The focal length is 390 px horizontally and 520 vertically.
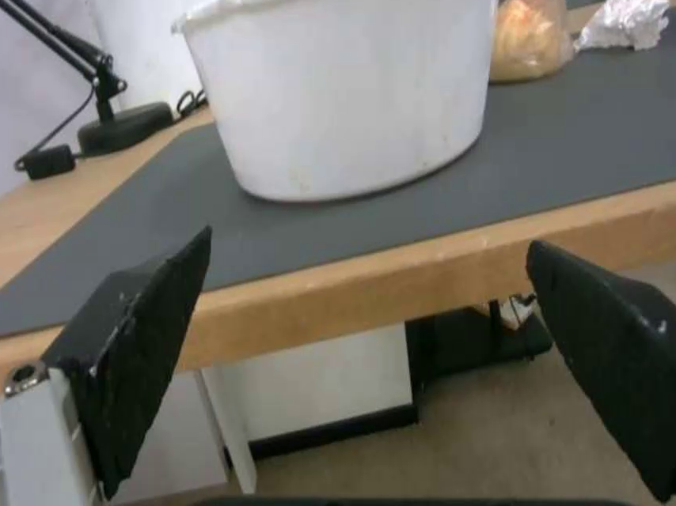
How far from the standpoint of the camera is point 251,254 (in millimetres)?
205

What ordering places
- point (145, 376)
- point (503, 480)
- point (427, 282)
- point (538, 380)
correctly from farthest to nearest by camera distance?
point (538, 380)
point (503, 480)
point (427, 282)
point (145, 376)

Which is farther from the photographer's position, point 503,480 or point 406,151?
point 503,480

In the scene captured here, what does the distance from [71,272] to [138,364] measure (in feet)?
0.59

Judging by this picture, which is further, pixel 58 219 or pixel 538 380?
pixel 538 380

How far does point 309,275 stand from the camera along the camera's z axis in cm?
18.1

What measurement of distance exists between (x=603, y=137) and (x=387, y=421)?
954 mm

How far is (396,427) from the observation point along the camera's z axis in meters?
1.10

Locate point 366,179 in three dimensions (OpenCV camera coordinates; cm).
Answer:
(1.6, -3.2, 21.9)

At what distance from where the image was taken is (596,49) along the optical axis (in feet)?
1.33

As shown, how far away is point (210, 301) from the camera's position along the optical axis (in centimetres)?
18.3

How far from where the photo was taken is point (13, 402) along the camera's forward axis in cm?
6.6

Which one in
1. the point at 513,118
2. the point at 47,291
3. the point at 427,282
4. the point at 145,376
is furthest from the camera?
the point at 513,118

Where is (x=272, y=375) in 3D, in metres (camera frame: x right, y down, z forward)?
(-0.173, 0.243, 1.014)

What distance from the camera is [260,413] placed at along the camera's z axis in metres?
1.05

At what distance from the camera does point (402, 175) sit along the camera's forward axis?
0.734 ft

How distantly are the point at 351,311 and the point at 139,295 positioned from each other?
4.22 inches

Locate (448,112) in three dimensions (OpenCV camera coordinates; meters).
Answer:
(0.064, -0.062, 0.222)

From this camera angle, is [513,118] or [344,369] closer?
[513,118]

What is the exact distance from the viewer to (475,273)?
6.91 inches

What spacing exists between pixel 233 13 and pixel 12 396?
0.532ft

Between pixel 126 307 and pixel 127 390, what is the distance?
0.01 m

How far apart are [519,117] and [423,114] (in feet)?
0.38
